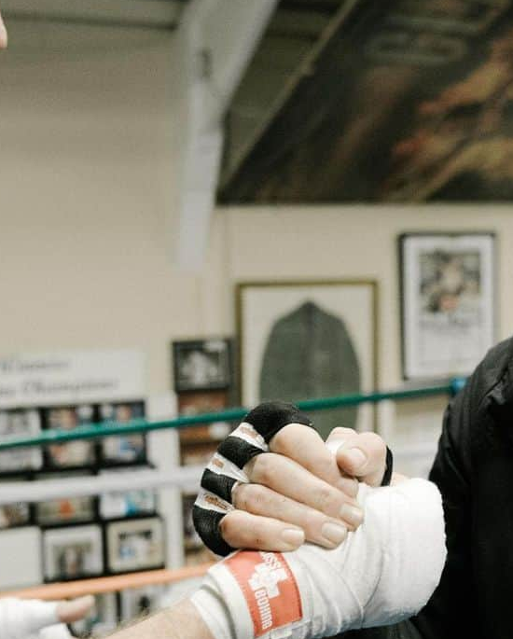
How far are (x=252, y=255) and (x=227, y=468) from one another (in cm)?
480

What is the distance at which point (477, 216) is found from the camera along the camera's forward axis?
6.51 metres

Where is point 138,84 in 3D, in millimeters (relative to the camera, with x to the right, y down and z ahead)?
(-637, -1269, 5597)

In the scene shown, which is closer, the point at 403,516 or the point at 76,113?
the point at 403,516

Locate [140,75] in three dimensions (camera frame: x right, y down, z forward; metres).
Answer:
(-0.63, -1.32, 5.59)

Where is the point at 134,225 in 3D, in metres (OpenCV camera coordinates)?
(-0.66, -0.51, 5.64)

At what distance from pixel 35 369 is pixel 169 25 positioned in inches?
77.6

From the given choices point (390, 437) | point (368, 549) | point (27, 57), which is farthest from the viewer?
point (390, 437)

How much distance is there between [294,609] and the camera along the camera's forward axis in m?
0.94

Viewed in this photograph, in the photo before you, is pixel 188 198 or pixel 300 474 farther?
pixel 188 198

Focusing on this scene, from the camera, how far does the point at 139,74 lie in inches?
220

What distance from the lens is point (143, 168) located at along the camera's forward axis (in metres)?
5.66

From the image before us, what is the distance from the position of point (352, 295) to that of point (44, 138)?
6.48 ft

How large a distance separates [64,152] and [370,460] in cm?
464

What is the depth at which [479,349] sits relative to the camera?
6.49 metres

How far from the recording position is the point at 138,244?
5644 millimetres

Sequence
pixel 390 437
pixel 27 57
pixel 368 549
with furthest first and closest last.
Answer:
pixel 390 437, pixel 27 57, pixel 368 549

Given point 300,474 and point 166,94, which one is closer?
point 300,474

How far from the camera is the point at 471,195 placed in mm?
6277

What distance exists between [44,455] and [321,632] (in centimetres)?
477

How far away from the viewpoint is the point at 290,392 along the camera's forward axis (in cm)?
591

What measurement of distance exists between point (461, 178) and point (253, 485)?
17.4 ft

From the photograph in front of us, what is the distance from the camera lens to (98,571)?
563 cm
